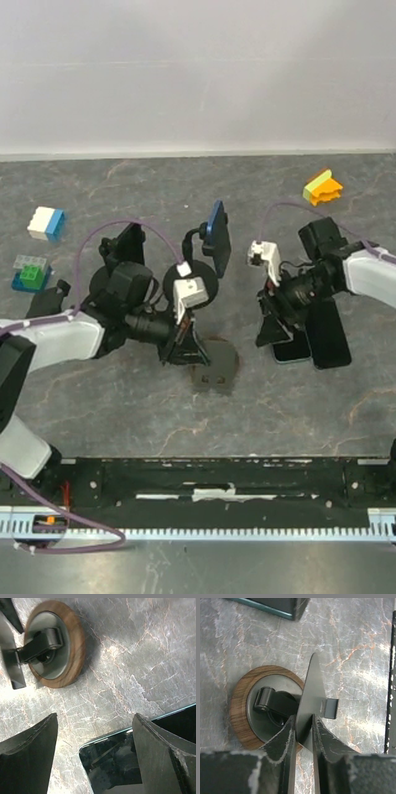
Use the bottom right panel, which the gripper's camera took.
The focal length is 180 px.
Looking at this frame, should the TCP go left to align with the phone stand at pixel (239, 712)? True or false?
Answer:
True
